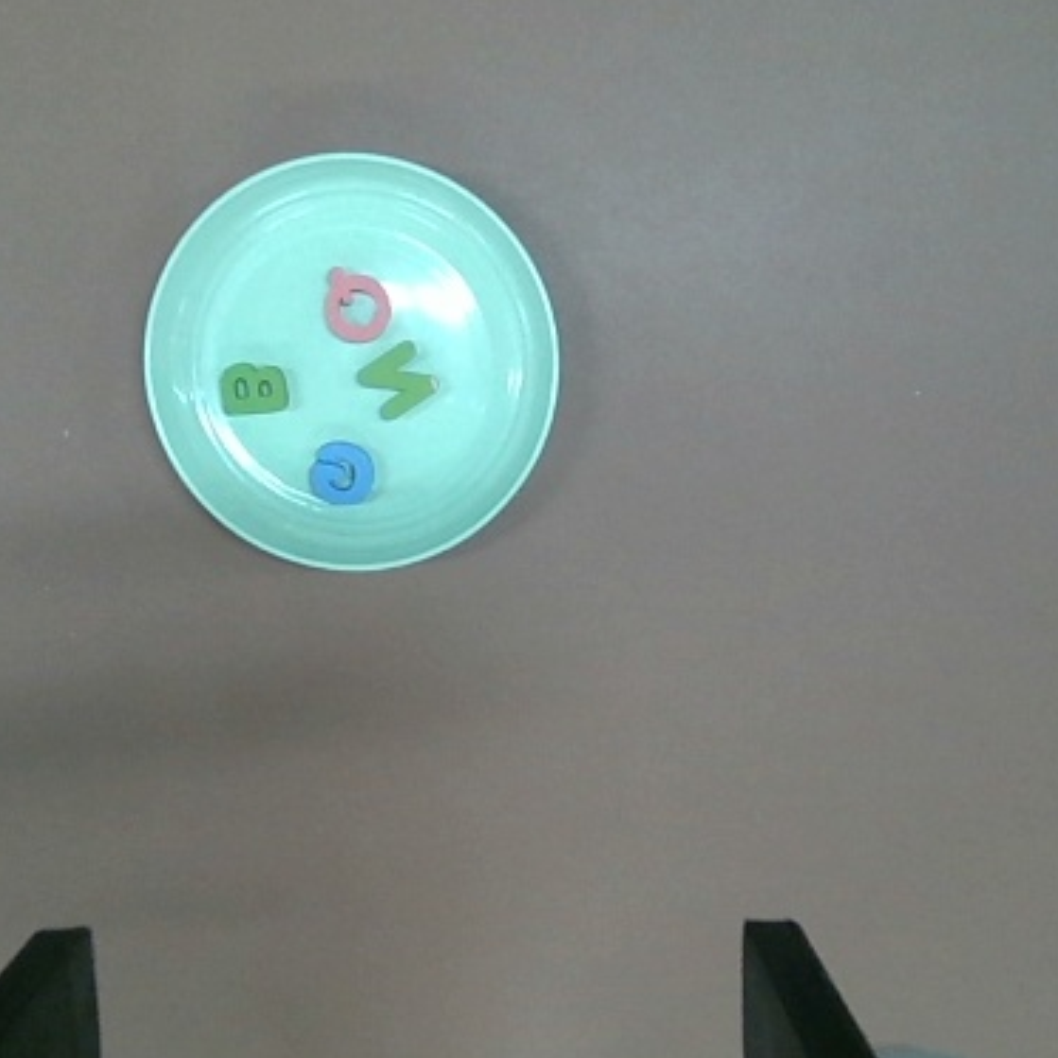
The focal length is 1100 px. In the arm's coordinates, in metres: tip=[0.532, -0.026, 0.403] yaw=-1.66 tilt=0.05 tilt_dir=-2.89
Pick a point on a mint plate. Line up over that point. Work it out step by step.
Mint plate: pixel (222, 287)
Going straight down, the gripper lands at: (449, 538)
Error right in the image ~ -0.108 m
Error up in the image ~ 0.124 m
Image right, in the arm's axes = (cos(yaw), sin(yaw)) = (cos(-1.66), sin(-1.66)) = (-0.089, -0.996)
Image up, in the arm's axes = (-sin(yaw), cos(yaw)) = (0.996, -0.089)
Move = error right * image right + error up * image up = -0.108 * (-0.089, -0.996) + 0.124 * (0.996, -0.089) = (0.133, 0.097) m
New position = tip + move = (0.532, -0.026) + (0.133, 0.097) = (0.665, 0.071) m
Length of the move = sqrt(0.133**2 + 0.097**2) = 0.165 m
Lined up already (within 0.02 m)? 0.165 >= 0.02, so no
